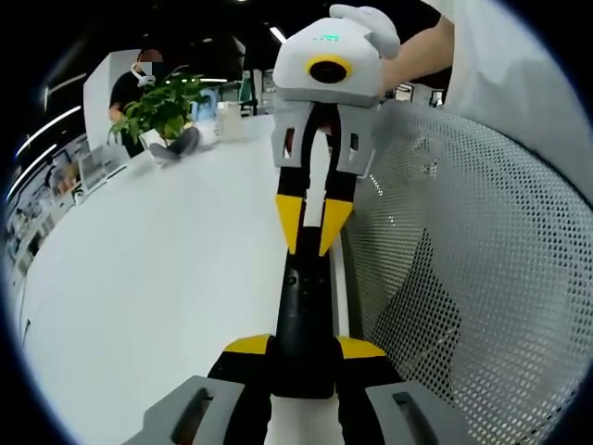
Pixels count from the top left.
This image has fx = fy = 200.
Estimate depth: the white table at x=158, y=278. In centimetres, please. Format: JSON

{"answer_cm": 15.9}

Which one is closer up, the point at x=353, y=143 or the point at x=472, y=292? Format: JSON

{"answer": "point at x=472, y=292"}

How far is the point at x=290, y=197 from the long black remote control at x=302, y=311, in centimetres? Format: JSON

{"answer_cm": 8.3}

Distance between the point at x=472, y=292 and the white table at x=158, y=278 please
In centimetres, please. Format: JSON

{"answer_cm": 27.8}

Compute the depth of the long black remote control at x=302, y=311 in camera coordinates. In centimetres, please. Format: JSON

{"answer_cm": 12.9}

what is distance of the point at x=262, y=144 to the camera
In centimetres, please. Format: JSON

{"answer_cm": 50.4}

